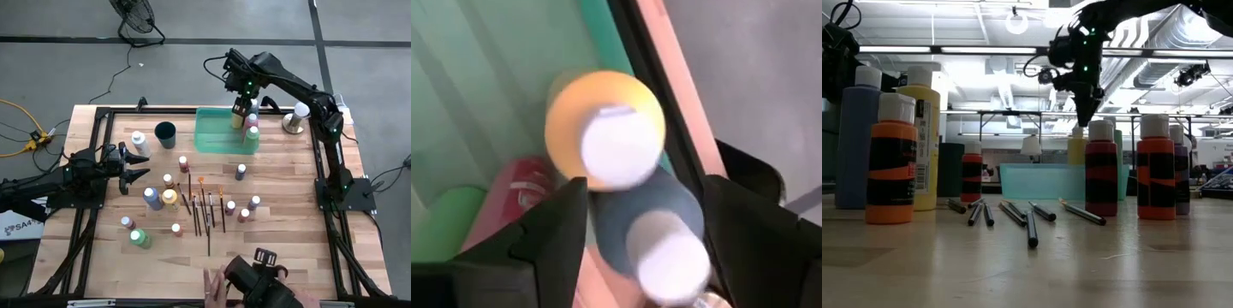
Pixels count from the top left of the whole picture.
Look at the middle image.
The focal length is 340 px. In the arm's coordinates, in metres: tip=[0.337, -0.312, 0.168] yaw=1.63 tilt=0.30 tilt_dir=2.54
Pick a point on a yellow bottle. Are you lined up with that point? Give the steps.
Yellow bottle: at (605, 129)
Where the gripper would land: (635, 170)
Gap right in the image ~ -0.012 m
Gap up in the image ~ 0.016 m
Image right, in the arm's axes = (cos(yaw), sin(yaw)) = (cos(1.63), sin(1.63)) = (-0.059, 0.998)
Image up, in the arm's axes = (-sin(yaw), cos(yaw)) = (-0.998, -0.059)
Move = gap right * image right + gap up * image up = -0.012 * (-0.059, 0.998) + 0.016 * (-0.998, -0.059) = (-0.015, -0.013) m
Target = tip + move = (0.337, -0.312) + (-0.015, -0.013) = (0.322, -0.325) m
Distance to move = sqrt((-0.015)**2 + (-0.013)**2) = 0.01985 m
Lined up (within 0.02 m)? 0.01985 < 0.02, so yes
